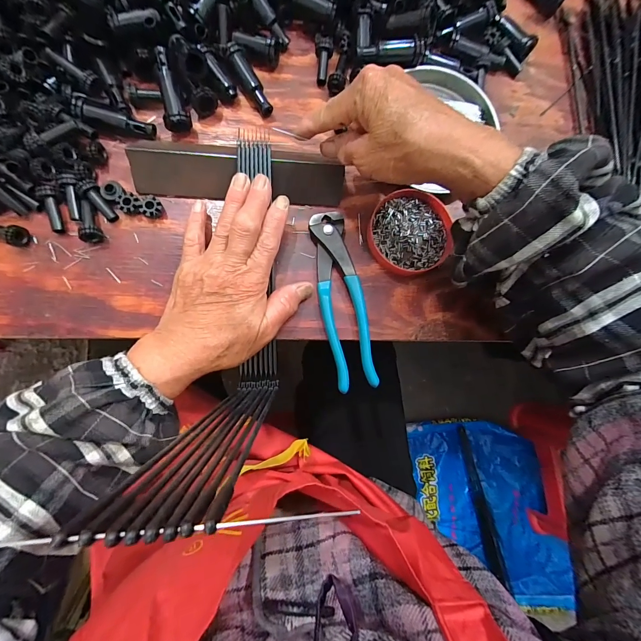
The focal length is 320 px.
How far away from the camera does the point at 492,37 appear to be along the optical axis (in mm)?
349

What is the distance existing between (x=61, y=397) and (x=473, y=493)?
3.821 ft

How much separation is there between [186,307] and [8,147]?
214 mm

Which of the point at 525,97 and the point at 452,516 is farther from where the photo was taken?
the point at 452,516

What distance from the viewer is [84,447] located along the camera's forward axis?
0.665 feet

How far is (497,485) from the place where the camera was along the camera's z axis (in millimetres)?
1018

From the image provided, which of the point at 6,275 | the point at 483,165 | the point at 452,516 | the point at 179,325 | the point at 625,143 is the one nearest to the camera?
the point at 483,165

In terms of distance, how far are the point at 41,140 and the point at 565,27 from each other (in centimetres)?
56.1

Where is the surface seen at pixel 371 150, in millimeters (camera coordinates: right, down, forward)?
(37, -120, 228)

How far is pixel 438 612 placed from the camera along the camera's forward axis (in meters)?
0.145

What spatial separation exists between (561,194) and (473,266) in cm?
6.2

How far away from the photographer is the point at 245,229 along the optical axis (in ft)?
0.839

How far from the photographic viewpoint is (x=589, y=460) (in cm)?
20.9

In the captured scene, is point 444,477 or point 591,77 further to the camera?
point 444,477

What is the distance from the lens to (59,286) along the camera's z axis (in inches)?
11.21

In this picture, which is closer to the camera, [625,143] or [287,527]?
[287,527]

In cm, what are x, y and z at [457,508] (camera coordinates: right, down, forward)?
(43.1, 59.1, 100.9)

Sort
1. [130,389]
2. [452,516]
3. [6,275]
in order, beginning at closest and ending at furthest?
[130,389] → [6,275] → [452,516]

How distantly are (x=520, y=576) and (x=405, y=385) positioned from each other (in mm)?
631

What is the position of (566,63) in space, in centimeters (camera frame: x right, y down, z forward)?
(28.1, -29.3, 36.6)

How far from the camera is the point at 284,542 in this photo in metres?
0.202

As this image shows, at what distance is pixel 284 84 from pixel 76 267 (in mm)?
270

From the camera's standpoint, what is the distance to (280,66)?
13.11 inches
